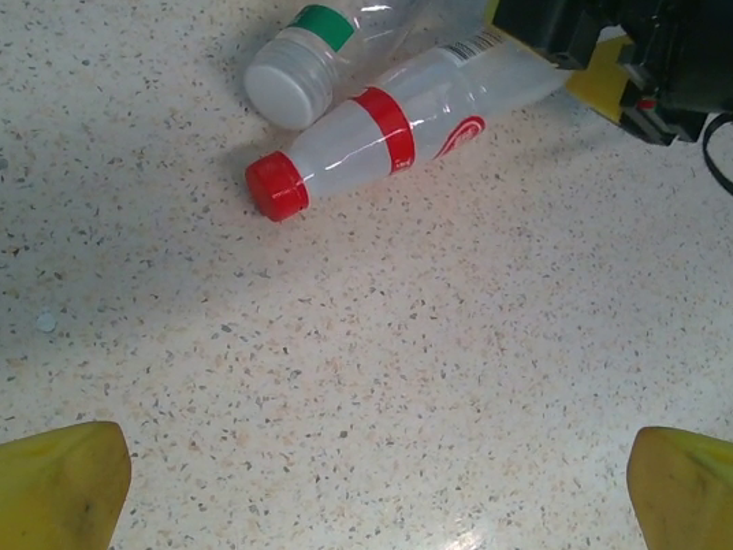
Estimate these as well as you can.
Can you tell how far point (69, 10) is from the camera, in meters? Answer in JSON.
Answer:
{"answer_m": 0.251}
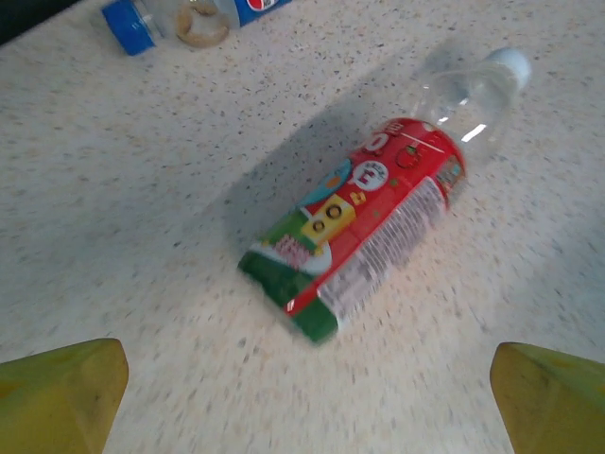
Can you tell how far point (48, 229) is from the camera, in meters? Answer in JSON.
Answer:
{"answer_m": 0.218}
